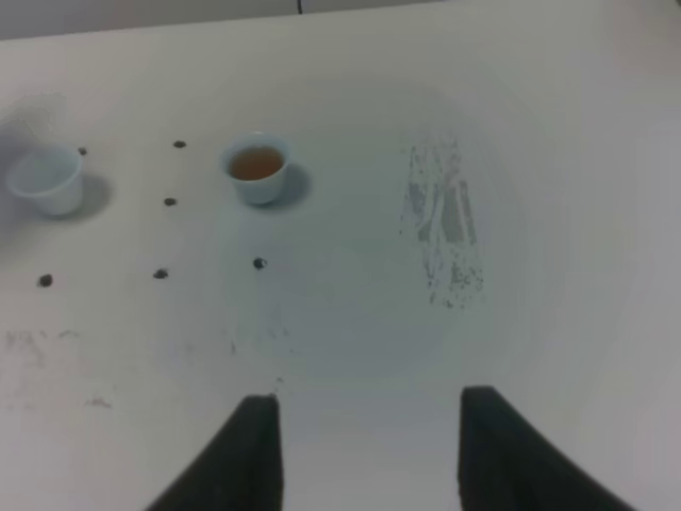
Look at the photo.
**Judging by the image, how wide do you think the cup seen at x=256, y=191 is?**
Roughly 5.1 centimetres.

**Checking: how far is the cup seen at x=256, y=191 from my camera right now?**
Roughly 48.1 centimetres.

